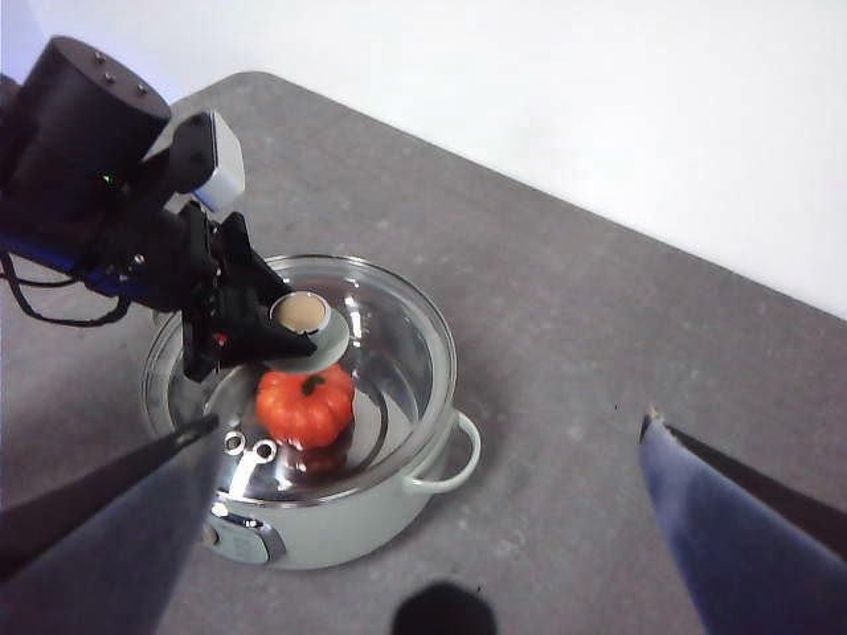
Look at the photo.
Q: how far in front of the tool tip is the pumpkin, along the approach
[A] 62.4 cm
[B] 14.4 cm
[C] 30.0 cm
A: [C]
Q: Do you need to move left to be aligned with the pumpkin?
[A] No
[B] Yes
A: [B]
